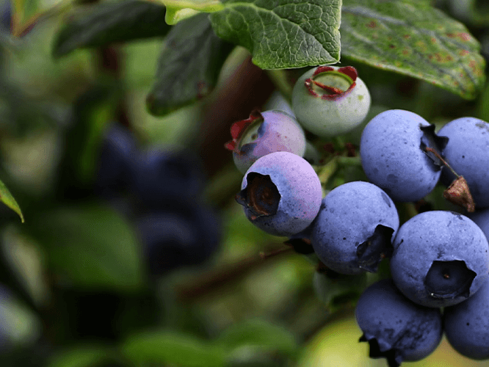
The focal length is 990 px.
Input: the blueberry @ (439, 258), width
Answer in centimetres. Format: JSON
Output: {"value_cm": 1.5}
